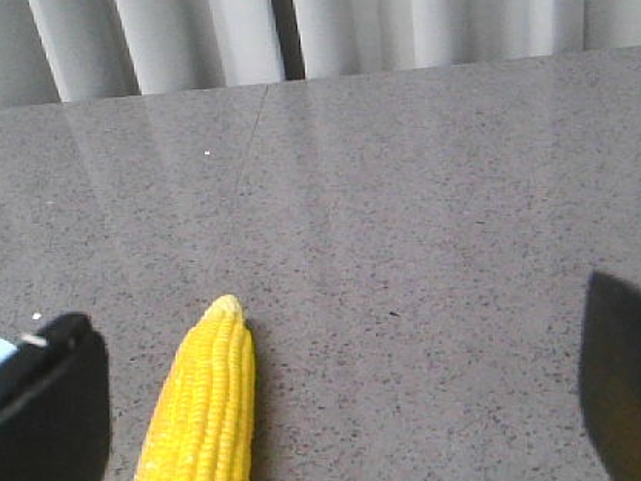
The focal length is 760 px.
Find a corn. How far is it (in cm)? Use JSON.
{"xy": [193, 470], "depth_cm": 32.0}
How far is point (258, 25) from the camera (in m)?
0.752
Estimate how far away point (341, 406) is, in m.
0.399
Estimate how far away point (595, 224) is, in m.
0.505
